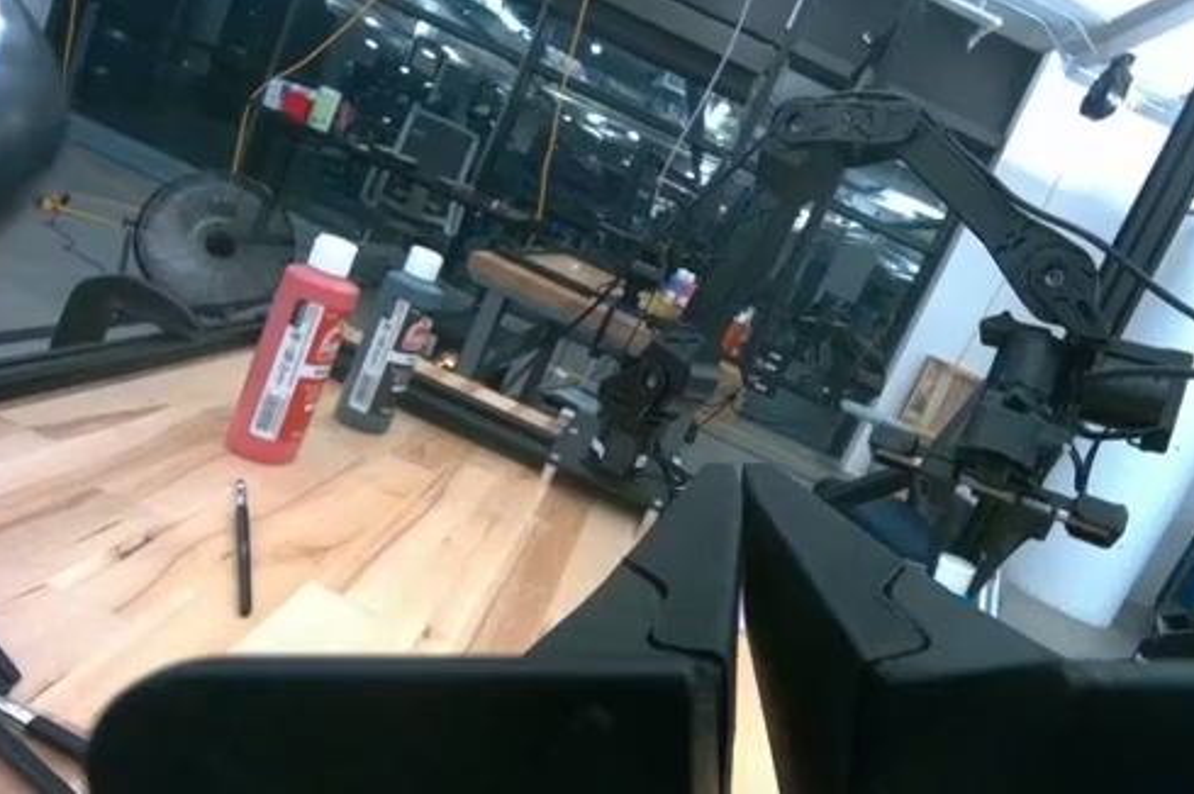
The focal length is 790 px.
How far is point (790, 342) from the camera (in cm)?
273.6
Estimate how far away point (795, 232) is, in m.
0.79
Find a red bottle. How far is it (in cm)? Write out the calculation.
Position in the image: (315, 298)
Edges: (255, 458), (338, 240)
Size in pixels = sqrt((338 - 255)^2 + (458 - 240)^2) = 233 px
Physical size ≈ 16.4 cm
Depth = focal length * physical size / size in pixels = 790 * 16.4 / 233 = 55.6 cm
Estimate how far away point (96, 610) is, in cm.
35.8
